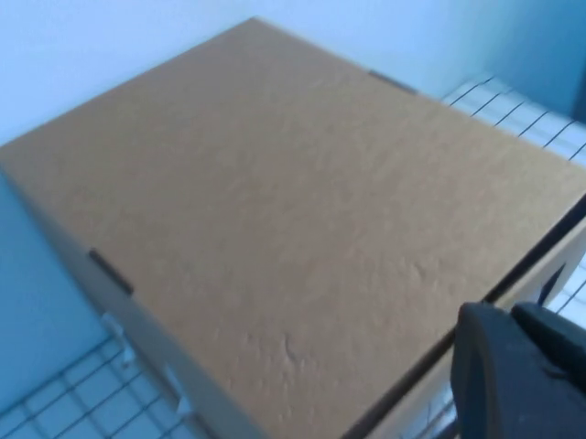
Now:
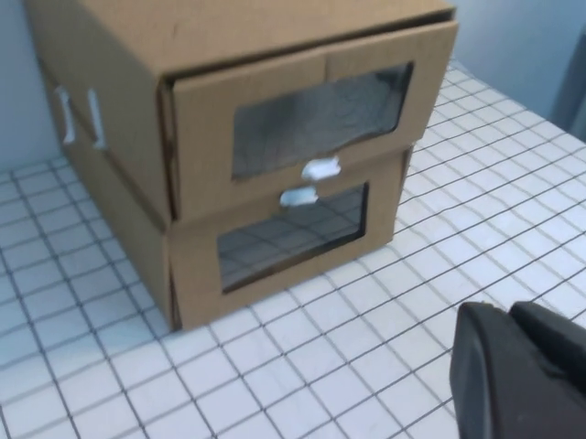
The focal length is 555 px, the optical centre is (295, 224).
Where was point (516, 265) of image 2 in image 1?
out of view
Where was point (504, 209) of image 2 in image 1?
out of view
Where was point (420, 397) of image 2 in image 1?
out of view
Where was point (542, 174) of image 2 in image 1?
out of view
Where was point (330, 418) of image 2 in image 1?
out of view
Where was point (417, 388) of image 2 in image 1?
out of view
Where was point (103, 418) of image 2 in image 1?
out of view
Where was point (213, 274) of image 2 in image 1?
out of view
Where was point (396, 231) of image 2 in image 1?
hidden
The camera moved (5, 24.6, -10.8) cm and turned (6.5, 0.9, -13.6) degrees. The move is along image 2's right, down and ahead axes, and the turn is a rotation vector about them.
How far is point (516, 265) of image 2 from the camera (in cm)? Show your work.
In image 1: out of view, so can't triangulate
Estimated depth ≈ 63.6 cm
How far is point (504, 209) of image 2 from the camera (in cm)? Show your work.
In image 1: out of view, so can't triangulate
Estimated depth ≈ 70.9 cm
